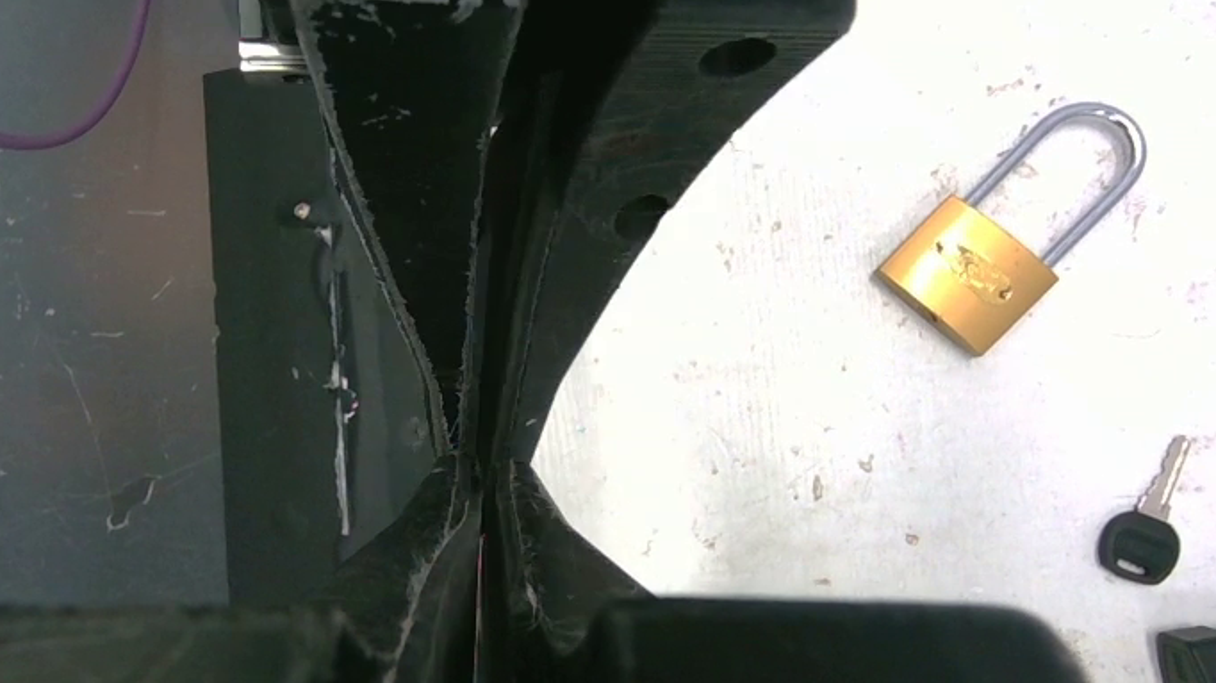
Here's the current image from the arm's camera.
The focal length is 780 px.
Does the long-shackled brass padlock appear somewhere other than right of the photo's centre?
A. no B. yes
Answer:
A.
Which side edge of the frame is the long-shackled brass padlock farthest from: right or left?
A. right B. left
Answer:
B.
